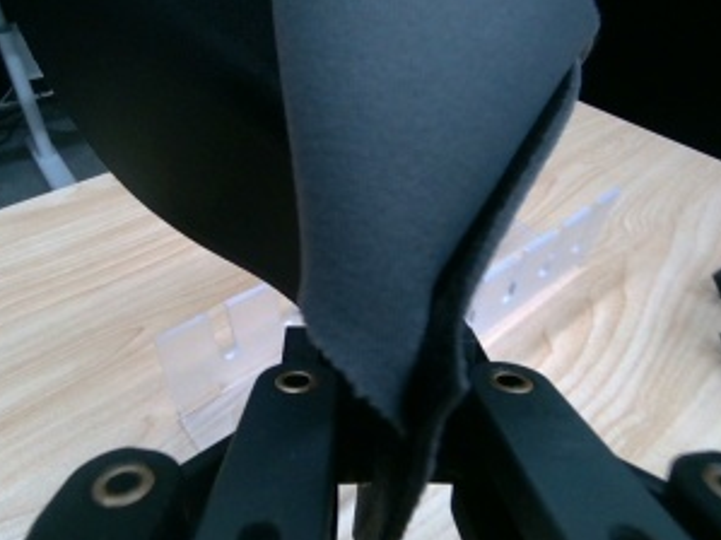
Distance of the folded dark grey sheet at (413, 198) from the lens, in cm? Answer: Maybe 6.9 cm.
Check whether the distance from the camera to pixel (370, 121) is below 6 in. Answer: yes
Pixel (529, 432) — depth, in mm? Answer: Looks like 68 mm.
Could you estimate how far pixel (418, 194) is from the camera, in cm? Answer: It's 6.9 cm away.
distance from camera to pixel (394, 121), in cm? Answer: 6.5 cm or so.
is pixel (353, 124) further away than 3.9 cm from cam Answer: yes
